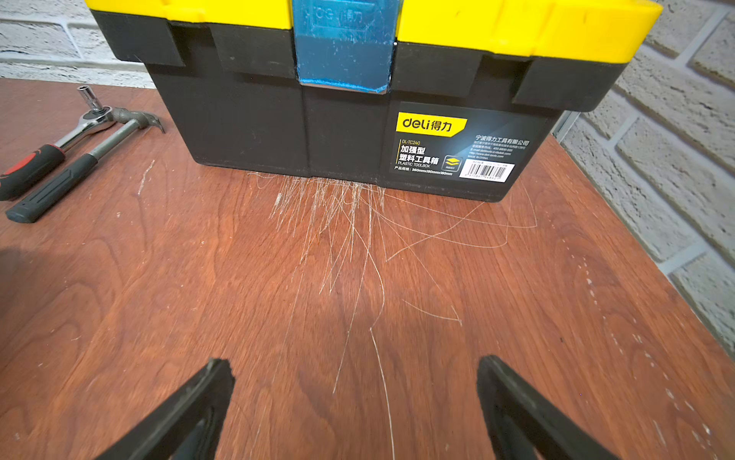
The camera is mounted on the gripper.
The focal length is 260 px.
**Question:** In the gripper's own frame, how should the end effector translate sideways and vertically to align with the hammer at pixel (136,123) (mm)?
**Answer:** To line the gripper up with the hammer at pixel (136,123) in its own frame, it should move 258 mm left and 56 mm up.

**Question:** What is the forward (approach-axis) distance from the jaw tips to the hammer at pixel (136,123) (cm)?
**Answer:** 24.9 cm along the approach axis.

